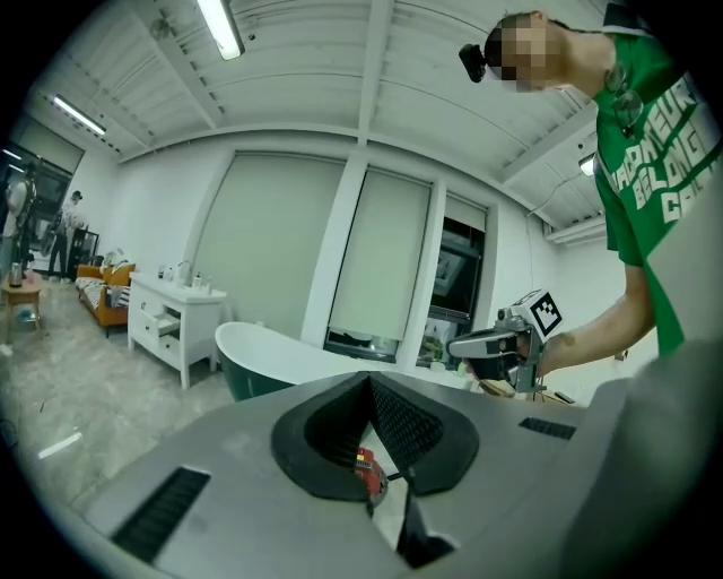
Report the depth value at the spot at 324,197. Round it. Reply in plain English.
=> The z-distance from the camera to the spot at 324,197 is 1.7 m.
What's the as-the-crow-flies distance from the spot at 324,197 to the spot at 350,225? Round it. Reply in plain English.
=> The segment joining the spot at 324,197 and the spot at 350,225 has a length of 0.4 m.
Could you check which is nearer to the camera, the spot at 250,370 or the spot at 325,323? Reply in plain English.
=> In this photo, of the spot at 250,370 and the spot at 325,323, the one closer to the camera is the spot at 250,370.
